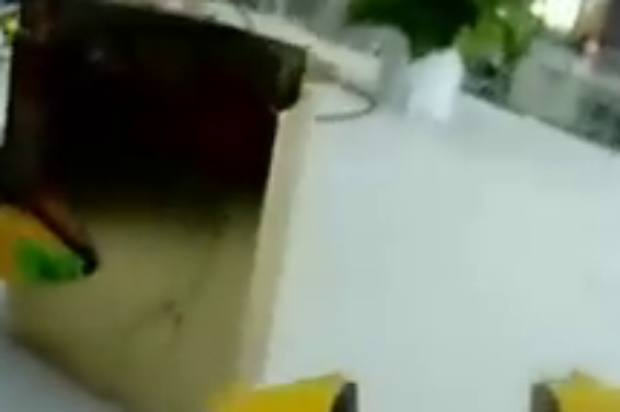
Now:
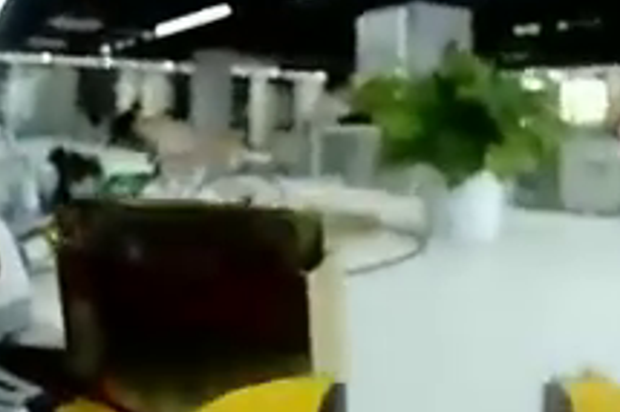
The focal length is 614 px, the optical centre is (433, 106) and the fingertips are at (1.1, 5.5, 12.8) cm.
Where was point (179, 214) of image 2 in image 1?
[156, 22]
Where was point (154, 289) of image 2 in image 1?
[110, 99]
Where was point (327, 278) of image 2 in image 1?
[297, 120]
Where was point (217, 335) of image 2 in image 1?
[169, 158]
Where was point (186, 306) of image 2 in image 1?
[142, 122]
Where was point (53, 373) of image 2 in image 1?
out of view
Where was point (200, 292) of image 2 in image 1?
[161, 109]
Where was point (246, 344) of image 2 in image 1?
[199, 172]
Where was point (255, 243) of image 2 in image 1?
[232, 68]
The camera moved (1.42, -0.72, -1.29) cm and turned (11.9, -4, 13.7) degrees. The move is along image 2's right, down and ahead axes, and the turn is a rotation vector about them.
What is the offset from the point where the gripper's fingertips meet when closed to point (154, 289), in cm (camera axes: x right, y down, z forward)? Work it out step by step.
Same point in image 1: (110, 99)
Lens distortion: too large to triangulate
Depth ≈ 21.2 cm
Right of the camera ≈ -10.8 cm
Down from the camera ≈ 7.1 cm
From the fingertips = (right, down, depth) − fingertips = (-10.8, 7.1, 21.2) − (1.1, 5.5, 12.8) = (-11.9, 1.6, 8.4) cm
Between the fingers? no
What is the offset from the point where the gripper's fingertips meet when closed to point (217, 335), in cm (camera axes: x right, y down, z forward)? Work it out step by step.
Same point in image 1: (169, 158)
Lens distortion: too large to triangulate
Depth ≈ 20.9 cm
Right of the camera ≈ -8.1 cm
Down from the camera ≈ 8.6 cm
From the fingertips = (right, down, depth) − fingertips = (-8.1, 8.6, 20.9) − (1.1, 5.5, 12.8) = (-9.2, 3.1, 8.1) cm
Between the fingers? no
